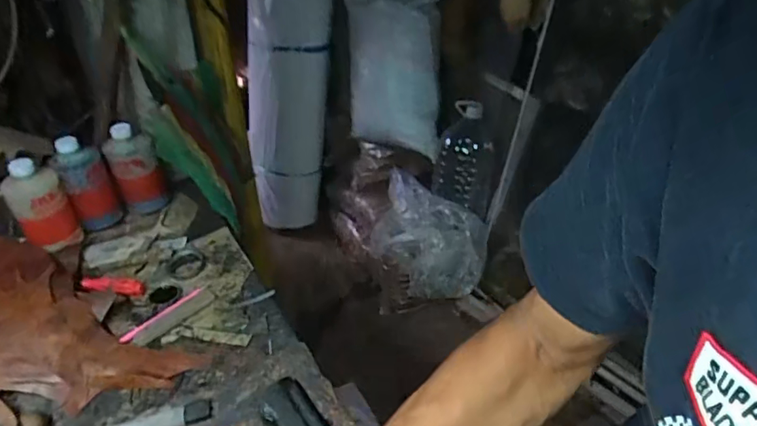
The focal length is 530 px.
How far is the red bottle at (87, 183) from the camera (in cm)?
84.9
